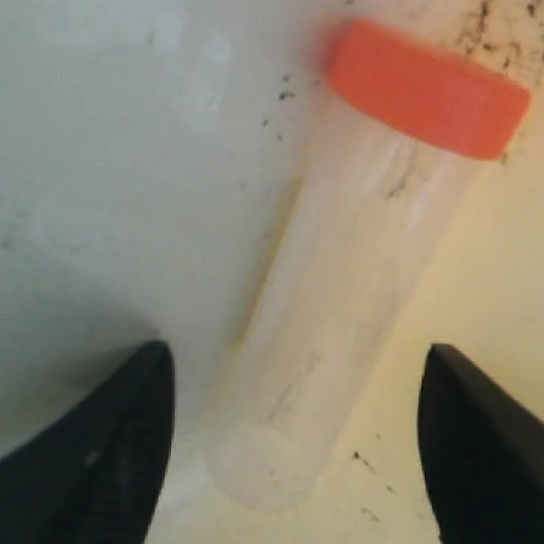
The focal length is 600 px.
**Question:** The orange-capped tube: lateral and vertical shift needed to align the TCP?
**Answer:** 0.7 inches to the right, 1.4 inches up

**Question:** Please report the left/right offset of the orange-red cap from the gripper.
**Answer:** 0.8 inches to the right

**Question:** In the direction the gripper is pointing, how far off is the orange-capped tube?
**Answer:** 0.8 inches

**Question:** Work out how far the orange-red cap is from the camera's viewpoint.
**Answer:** 3.8 inches

